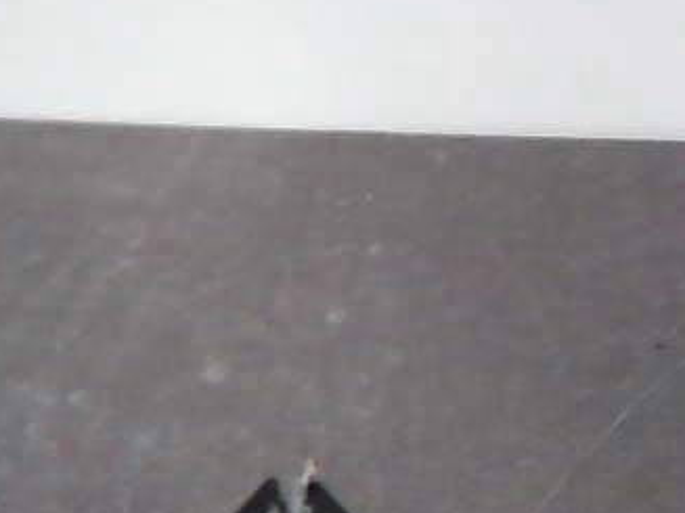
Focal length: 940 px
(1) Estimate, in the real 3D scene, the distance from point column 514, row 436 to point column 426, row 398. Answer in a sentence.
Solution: The actual distance between point column 514, row 436 and point column 426, row 398 is close to 5.2 cm.
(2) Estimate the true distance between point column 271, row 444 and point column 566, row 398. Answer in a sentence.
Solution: Point column 271, row 444 and point column 566, row 398 sit about 15.9 cm from each other.
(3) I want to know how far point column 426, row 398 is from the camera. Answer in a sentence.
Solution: The estimated depth of point column 426, row 398 from the camera is 50.4 cm.
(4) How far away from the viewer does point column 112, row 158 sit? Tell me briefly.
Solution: The camera depth at point column 112, row 158 is 76.9 cm.
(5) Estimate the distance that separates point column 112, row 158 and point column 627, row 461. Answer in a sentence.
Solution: Going straight from point column 112, row 158 to point column 627, row 461 covers 48.3 cm.
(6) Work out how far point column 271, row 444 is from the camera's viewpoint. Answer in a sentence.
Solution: From the lens, point column 271, row 444 is about 47.3 cm away.
